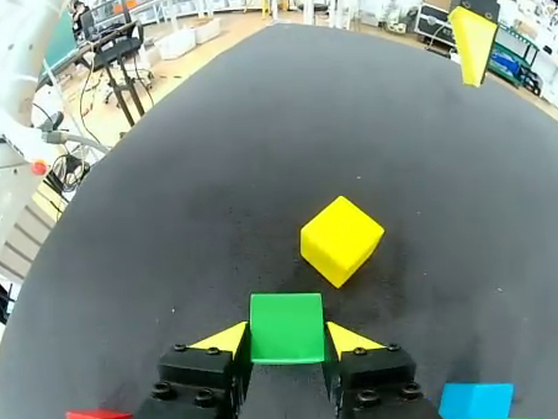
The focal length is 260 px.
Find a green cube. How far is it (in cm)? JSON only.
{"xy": [286, 321], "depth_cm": 10.1}
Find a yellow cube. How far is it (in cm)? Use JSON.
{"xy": [341, 237], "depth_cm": 12.2}
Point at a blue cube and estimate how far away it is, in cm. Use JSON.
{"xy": [465, 401], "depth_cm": 8.5}
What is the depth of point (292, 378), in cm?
11.6
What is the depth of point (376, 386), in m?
0.064
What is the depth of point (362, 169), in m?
0.182
